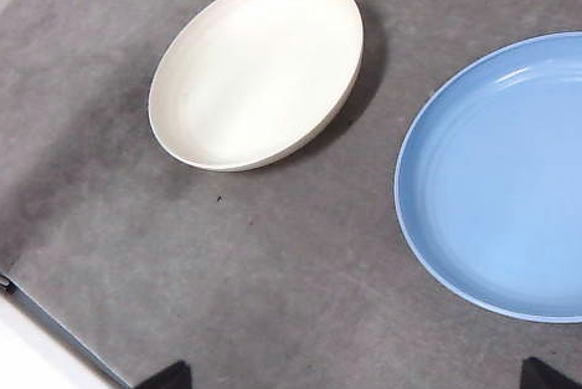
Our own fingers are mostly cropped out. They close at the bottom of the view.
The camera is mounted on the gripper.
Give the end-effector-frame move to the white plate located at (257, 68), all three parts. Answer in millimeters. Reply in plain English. The move that takes the tool tip to the white plate located at (257, 68), in its own frame, is 88 mm to the left, 36 mm up and 417 mm forward.
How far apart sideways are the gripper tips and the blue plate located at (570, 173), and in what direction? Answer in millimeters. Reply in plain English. The sideways correction needed to align the end effector with the blue plate located at (570, 173) is 135 mm to the right.
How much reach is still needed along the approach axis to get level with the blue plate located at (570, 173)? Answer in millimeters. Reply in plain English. Along where the gripper points, the separation between its tips and the blue plate located at (570, 173) is 242 mm.
